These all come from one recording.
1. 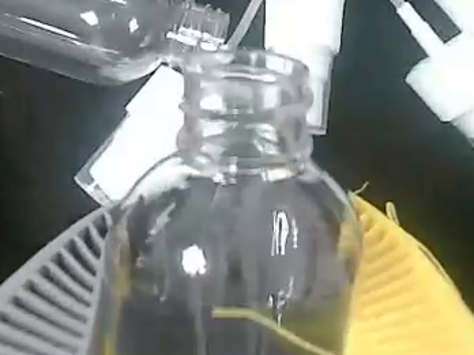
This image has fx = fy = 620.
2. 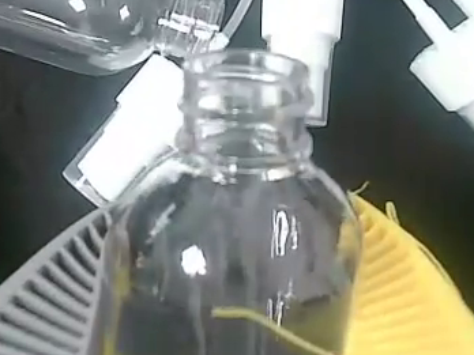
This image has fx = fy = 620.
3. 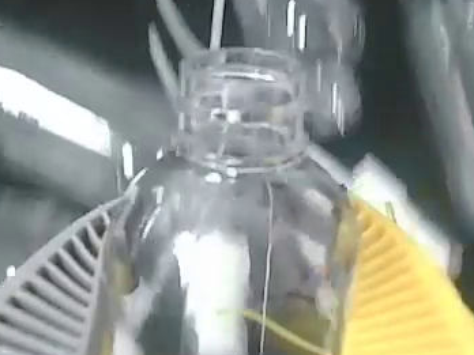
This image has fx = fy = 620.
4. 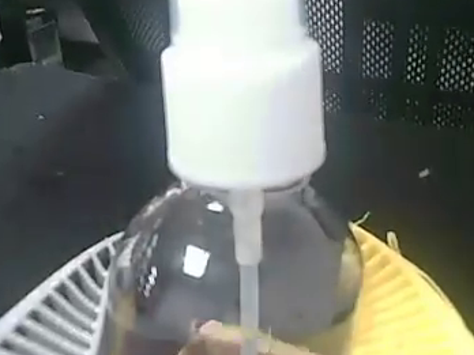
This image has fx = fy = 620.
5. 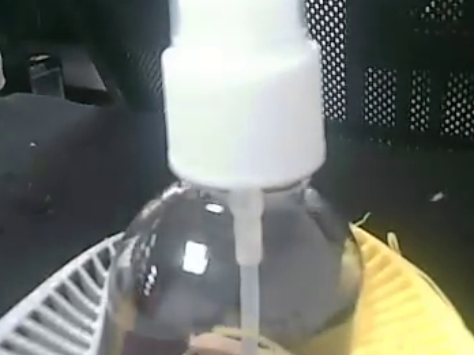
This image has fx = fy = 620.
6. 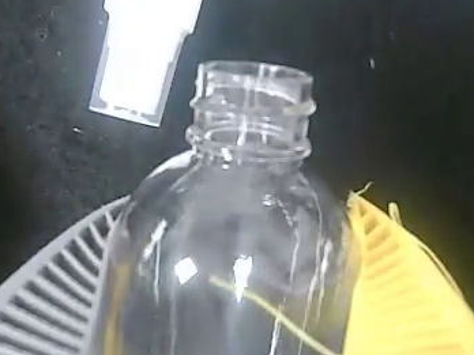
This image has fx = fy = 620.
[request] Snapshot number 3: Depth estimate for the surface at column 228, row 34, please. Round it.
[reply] About 27 cm
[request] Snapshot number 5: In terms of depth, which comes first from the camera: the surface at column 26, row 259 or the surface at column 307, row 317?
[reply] The surface at column 307, row 317
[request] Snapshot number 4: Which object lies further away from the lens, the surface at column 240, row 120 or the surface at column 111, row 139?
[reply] The surface at column 111, row 139
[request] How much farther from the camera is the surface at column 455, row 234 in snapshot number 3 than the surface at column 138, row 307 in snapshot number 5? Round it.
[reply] 13 cm
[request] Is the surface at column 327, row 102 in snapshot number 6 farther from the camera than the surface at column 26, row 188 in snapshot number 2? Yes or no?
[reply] No
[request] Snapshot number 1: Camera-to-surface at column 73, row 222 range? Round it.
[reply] About 20 cm
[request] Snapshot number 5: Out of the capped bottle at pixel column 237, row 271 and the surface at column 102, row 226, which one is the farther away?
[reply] The surface at column 102, row 226
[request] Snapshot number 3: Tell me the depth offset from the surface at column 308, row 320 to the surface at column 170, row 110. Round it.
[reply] About 15 cm
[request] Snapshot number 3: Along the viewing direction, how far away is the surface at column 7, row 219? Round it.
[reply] About 23 cm
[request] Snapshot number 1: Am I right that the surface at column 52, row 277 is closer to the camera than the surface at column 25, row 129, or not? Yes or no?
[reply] Yes
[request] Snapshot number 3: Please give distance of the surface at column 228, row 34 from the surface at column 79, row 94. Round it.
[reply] About 7 cm
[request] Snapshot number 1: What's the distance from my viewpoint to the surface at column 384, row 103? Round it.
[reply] About 20 cm
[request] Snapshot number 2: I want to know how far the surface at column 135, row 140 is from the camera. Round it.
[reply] About 18 cm
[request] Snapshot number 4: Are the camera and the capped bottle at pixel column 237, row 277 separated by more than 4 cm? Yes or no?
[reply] Yes
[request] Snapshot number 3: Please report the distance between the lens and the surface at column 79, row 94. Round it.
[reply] About 25 cm
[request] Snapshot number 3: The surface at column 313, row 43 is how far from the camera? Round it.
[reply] About 24 cm
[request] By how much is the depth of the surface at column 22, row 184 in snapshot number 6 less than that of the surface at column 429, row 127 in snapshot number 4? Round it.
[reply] 21 cm
